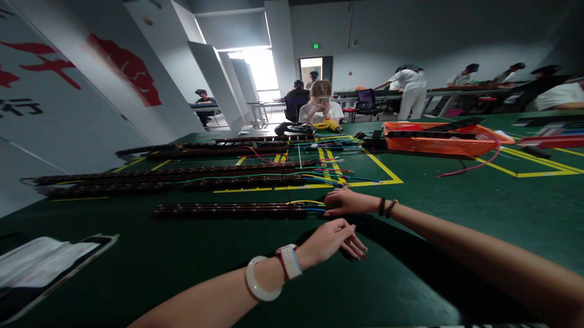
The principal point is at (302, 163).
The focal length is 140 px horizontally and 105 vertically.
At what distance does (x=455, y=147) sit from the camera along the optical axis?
23.58 inches

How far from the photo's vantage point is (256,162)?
634 millimetres

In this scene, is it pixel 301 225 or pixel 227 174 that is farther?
pixel 227 174

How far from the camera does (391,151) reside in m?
0.66

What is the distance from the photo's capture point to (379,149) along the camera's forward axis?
689mm

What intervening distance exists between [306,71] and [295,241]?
26.261ft

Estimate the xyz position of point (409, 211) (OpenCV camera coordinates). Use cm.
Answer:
(19.9, 11.7, 26.5)

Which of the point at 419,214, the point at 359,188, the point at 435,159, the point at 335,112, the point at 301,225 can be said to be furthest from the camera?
the point at 335,112

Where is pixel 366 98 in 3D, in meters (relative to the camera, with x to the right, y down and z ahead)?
(1.151, -1.567, 2.576)

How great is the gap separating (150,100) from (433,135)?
1906 millimetres

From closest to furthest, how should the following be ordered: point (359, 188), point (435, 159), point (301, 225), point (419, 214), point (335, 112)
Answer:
point (419, 214) → point (301, 225) → point (359, 188) → point (435, 159) → point (335, 112)

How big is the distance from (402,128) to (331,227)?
72.2cm

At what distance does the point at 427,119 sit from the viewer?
9.622 ft

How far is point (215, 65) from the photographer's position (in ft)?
7.20

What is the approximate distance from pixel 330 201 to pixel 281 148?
47.2 cm

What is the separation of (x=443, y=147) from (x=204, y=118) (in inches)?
192.55

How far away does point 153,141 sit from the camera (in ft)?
3.48

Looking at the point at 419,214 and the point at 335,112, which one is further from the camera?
the point at 335,112

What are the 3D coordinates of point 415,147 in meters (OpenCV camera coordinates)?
(0.506, -0.096, 0.640)

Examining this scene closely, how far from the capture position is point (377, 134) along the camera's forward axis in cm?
82.2

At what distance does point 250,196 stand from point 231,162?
307 millimetres

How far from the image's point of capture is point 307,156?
68.9cm
